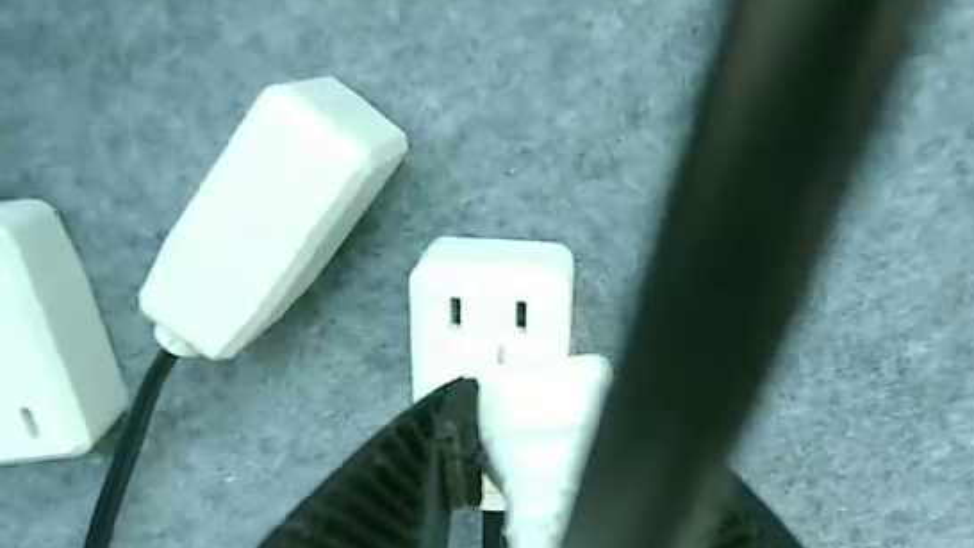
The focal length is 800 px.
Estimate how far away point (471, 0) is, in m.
0.150
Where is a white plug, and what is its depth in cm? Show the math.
Pixel: (61, 382)
Edges: (63, 227), (63, 456)
Span in the image = 456 - 227 = 229 px
Actual span ≈ 4.5 cm
Distance = focal length * actual span / span in the image = 800 * 4.5 / 229 = 15.7 cm
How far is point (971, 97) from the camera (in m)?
0.155
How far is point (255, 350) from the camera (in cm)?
17.1
